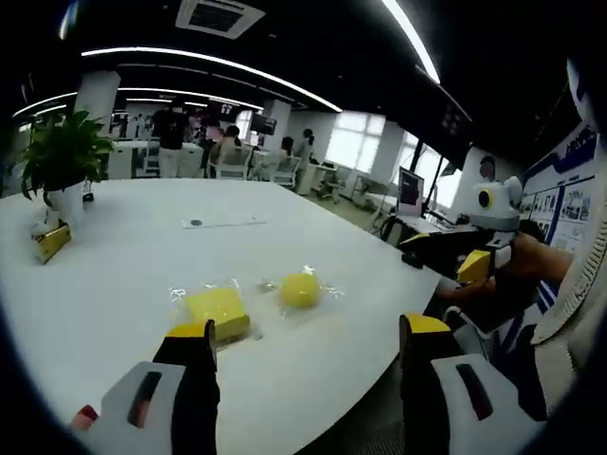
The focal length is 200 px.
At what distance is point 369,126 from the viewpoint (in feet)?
16.09

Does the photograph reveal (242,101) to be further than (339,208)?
Yes

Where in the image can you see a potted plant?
(62, 166)

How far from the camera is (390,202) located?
87.72 inches

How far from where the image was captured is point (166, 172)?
2172mm

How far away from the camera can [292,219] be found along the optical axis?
2.627 ft

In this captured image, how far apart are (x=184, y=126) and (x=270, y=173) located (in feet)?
5.15

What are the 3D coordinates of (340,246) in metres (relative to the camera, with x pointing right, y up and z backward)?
(0.116, -0.065, -0.682)

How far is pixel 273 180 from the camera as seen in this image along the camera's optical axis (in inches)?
124.63

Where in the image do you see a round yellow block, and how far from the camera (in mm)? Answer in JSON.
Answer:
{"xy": [300, 289], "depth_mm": 365}

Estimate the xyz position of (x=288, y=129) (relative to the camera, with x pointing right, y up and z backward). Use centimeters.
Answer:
(-67.1, 362.1, -675.4)

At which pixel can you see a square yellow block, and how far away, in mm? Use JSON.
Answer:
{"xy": [217, 308], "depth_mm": 258}

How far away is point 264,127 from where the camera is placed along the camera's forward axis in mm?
3553

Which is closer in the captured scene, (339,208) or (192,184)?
(192,184)

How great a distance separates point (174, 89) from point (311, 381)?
670.7cm

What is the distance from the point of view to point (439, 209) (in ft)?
12.74

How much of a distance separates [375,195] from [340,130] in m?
3.99

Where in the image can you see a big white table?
(114,256)

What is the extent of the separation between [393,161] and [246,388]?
17.427 ft

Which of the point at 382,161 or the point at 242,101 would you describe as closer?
the point at 382,161

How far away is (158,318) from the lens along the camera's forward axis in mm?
229
